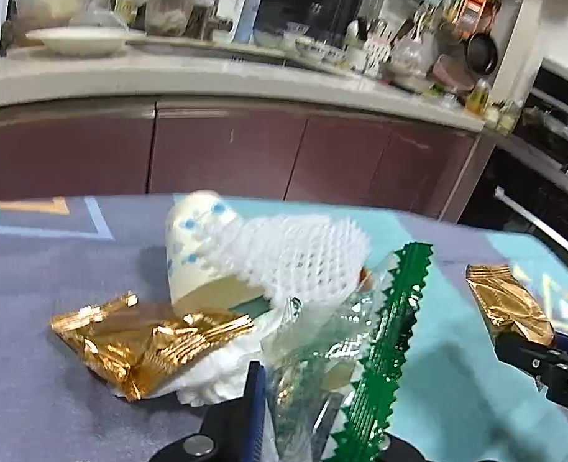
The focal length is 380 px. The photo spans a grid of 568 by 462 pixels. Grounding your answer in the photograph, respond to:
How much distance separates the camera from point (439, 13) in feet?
5.50

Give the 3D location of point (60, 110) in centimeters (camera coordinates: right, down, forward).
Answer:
(-31.1, -17.8, 45.4)

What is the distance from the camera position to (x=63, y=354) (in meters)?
0.19

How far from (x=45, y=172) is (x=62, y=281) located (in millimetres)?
338

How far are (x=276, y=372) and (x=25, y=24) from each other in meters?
0.85

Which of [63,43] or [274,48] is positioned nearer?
[63,43]

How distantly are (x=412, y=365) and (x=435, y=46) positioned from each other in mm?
2070

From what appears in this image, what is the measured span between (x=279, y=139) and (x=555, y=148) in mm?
1313

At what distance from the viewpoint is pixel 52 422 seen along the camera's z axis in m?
0.15

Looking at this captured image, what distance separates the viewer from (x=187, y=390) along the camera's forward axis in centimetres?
17.1

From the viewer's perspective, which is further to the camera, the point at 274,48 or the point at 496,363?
the point at 274,48

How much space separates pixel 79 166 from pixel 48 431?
0.46 meters

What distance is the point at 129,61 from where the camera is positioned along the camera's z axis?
0.54m

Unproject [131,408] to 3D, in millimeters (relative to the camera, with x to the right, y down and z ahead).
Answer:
(-82, 93, 176)

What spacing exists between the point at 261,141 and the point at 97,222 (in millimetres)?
483

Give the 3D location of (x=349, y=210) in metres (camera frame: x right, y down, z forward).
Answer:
(0.073, -0.024, 0.426)

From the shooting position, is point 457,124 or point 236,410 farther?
point 457,124

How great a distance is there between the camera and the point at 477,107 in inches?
68.21

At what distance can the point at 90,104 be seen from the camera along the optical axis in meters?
0.48

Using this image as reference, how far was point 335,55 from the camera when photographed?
128.4 cm

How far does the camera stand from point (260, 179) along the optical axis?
79.9 centimetres

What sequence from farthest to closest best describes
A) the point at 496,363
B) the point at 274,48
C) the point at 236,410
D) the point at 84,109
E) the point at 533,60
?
the point at 533,60 → the point at 274,48 → the point at 84,109 → the point at 496,363 → the point at 236,410

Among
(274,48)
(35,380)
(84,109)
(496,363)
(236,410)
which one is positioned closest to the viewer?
(236,410)
